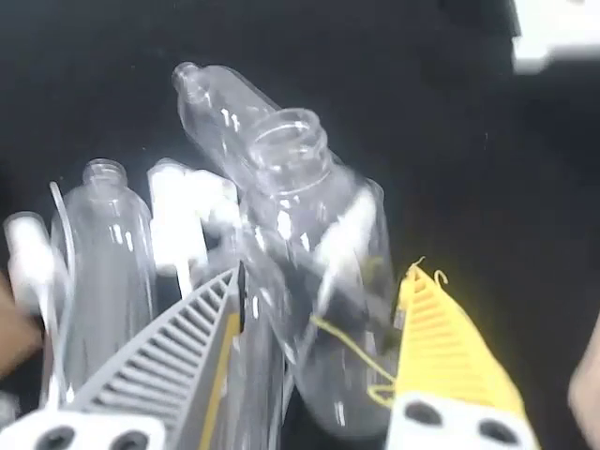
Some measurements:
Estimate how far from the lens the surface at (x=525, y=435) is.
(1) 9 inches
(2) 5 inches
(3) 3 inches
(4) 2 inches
3
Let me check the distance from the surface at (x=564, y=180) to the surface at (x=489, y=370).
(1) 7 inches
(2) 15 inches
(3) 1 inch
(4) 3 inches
1
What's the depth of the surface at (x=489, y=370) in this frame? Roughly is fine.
3 inches.
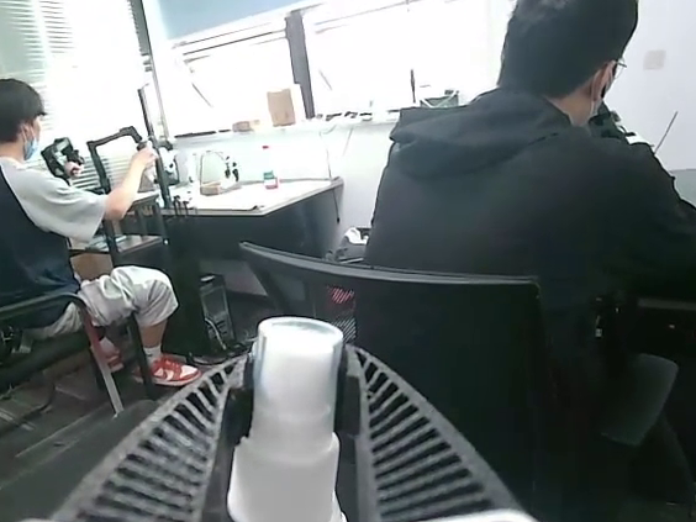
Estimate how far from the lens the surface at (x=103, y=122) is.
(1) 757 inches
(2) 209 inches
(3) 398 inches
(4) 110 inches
4
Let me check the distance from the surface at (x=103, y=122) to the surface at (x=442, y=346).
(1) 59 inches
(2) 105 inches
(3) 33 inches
2
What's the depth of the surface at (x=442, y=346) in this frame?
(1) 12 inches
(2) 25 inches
2
